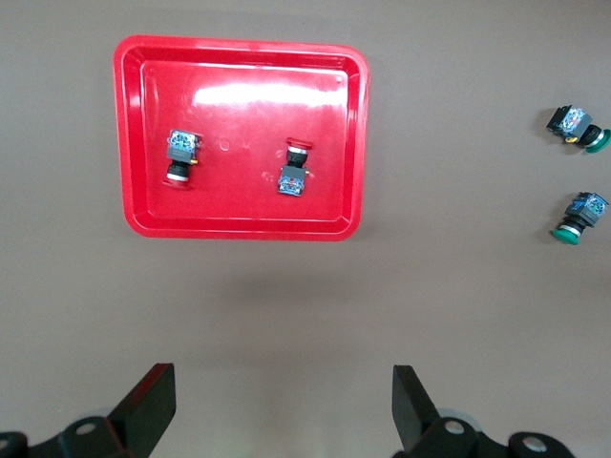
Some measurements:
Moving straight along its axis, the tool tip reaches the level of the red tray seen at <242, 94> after 369 mm.
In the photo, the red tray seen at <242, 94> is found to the left of the gripper.
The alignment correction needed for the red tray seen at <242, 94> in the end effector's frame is 81 mm to the left and 223 mm up.
